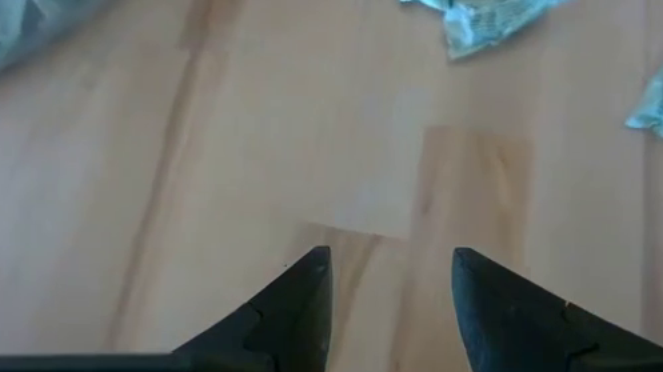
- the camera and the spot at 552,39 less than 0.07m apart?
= no
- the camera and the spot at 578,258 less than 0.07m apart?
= no
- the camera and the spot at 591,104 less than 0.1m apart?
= no
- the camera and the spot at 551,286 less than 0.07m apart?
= no
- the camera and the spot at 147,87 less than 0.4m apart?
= yes
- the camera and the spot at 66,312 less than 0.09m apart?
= no
